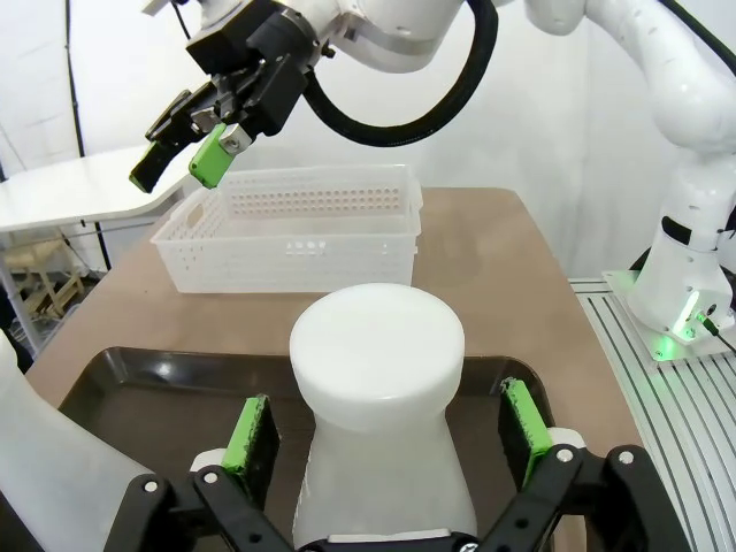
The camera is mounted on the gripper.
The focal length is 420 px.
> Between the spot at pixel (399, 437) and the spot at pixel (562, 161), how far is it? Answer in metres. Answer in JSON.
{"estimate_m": 1.405}
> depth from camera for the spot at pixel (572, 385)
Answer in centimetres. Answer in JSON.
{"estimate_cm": 31.4}
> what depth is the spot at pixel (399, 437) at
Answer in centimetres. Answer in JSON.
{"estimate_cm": 11.1}
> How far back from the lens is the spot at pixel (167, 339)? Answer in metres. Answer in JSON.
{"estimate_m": 0.382}
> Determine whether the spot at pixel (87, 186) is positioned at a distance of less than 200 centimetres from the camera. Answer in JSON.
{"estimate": true}
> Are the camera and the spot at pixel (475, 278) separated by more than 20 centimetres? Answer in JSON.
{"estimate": true}
